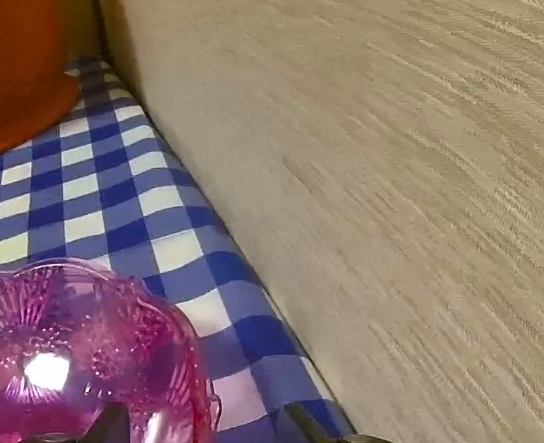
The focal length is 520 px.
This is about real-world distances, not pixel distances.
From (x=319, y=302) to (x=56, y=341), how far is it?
120 millimetres

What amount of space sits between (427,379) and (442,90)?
0.281 feet

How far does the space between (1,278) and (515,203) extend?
221 mm

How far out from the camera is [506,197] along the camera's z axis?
0.103 meters

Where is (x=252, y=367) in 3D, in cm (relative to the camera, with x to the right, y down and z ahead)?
(-0.9, 6.8, 24.0)

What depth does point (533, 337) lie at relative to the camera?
104 millimetres

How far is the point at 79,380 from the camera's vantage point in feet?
0.691

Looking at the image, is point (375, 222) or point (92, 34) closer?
point (375, 222)

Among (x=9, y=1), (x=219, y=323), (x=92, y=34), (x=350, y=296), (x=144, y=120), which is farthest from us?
(x=92, y=34)

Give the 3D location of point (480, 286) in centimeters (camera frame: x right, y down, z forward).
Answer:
(5.0, 1.4, 11.8)

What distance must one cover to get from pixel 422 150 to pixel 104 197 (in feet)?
0.943

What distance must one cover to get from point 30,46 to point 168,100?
0.488 feet

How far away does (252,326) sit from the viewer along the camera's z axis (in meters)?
0.261

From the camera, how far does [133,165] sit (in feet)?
1.302

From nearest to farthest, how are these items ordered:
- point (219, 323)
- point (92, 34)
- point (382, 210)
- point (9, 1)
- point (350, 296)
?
point (382, 210)
point (350, 296)
point (219, 323)
point (9, 1)
point (92, 34)

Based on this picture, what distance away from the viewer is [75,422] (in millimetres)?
205

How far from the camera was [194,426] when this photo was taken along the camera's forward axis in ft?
0.527

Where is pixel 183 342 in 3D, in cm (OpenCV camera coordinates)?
(-3.2, 4.4, 18.9)

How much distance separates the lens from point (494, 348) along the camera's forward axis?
0.386ft

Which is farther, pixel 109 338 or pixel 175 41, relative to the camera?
pixel 175 41

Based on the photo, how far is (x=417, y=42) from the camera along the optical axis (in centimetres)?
11.5

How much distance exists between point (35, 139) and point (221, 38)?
0.292m

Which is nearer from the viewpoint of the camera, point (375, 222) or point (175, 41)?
point (375, 222)
